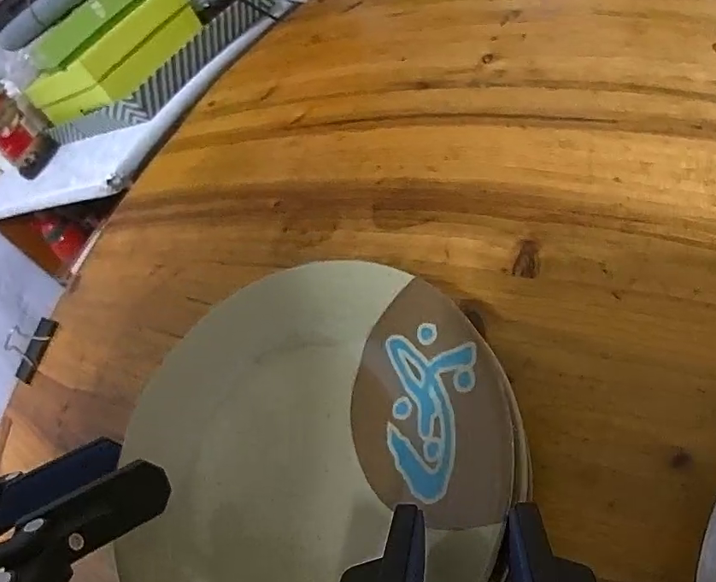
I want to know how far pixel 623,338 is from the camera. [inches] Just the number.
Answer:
6.3
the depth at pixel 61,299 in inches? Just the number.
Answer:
14.3
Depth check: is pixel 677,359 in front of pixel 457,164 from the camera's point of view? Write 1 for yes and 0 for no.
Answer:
1
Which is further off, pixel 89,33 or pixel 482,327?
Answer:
pixel 89,33
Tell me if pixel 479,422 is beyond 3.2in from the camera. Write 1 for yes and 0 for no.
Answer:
1
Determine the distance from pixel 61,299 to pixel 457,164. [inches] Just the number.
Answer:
12.1
